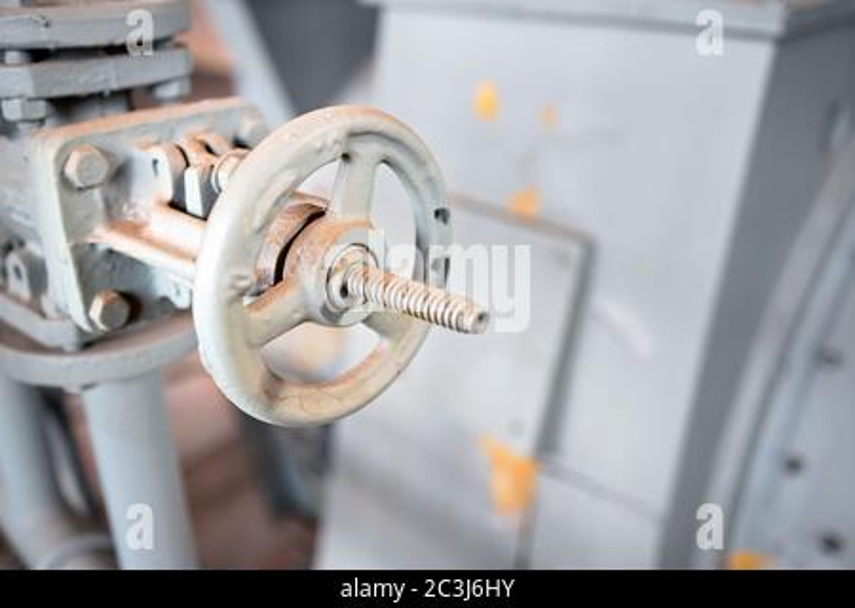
width across the valve handwheel (millimetres): 195
estimated width of the handwheel spoke at [354, 185] (millimetres): 23
estimated depth of the valve handwheel (millimetres): 754
